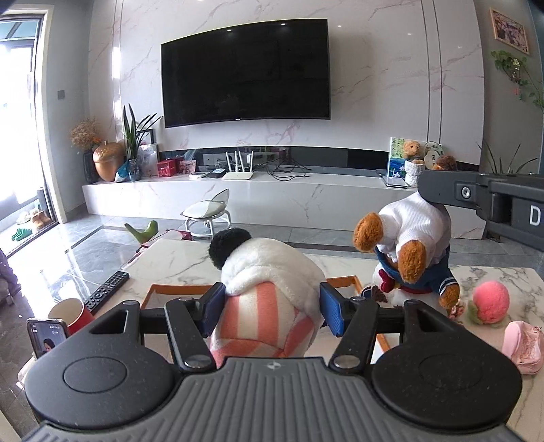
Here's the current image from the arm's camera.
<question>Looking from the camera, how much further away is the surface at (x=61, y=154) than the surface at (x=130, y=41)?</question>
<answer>0.25 m</answer>
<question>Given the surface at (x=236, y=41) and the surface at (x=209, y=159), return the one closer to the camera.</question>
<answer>the surface at (x=236, y=41)</answer>
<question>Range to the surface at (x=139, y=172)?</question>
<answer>1.87 m</answer>
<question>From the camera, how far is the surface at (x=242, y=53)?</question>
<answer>1.36 m</answer>
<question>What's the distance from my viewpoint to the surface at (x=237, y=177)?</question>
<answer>1.63 m</answer>
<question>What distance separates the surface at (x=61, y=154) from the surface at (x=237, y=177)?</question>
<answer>1.87 m</answer>
